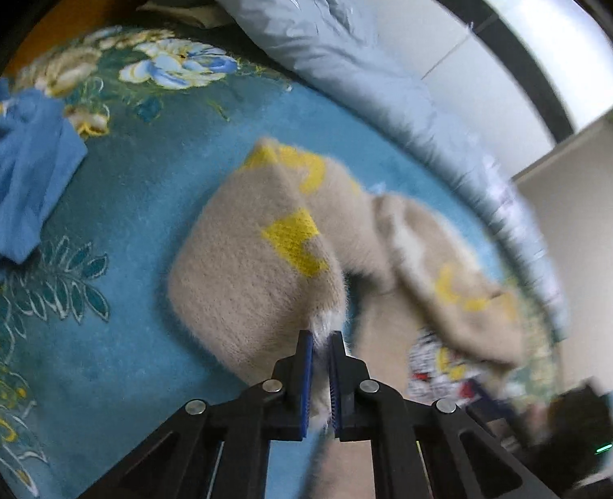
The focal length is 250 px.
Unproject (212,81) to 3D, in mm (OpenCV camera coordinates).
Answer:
(-129, -231, 265)

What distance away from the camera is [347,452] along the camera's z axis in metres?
0.14

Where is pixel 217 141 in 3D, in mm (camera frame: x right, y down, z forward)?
(-88, -109, 220)

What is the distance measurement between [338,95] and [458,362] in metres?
0.44

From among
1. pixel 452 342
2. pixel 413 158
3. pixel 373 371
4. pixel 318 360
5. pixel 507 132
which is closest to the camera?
pixel 318 360

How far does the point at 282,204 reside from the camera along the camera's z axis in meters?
0.12

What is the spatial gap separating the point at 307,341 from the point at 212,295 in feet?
0.18

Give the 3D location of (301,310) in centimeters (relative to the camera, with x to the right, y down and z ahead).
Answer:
(-0.3, 2.9, 11.4)

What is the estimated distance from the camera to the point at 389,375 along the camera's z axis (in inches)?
7.05

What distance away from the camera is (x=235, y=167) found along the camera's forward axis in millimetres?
216

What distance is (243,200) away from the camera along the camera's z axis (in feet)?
0.41

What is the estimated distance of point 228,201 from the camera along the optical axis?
0.13 m

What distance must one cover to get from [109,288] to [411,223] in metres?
0.28

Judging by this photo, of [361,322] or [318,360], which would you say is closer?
[318,360]

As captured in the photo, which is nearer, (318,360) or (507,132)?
(318,360)

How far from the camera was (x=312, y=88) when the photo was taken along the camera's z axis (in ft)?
1.22

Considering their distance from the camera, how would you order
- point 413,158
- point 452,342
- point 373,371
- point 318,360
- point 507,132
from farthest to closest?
point 507,132
point 413,158
point 452,342
point 373,371
point 318,360

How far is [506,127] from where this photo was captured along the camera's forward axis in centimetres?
116.7

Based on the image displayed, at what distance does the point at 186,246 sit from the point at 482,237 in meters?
0.55

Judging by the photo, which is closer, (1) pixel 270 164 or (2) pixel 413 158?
(1) pixel 270 164

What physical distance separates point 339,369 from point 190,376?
0.328 feet

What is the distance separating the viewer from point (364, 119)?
1.297ft

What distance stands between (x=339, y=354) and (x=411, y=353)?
0.469ft
